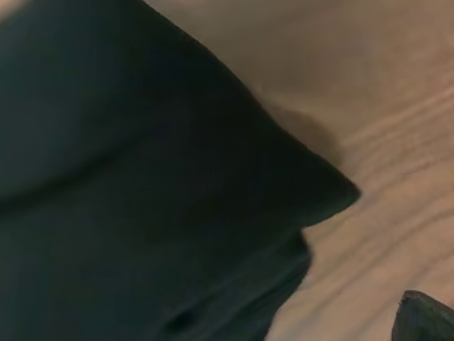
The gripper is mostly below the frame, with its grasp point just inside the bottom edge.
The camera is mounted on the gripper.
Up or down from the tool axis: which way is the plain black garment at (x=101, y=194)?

down

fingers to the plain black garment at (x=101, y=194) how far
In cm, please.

16.9

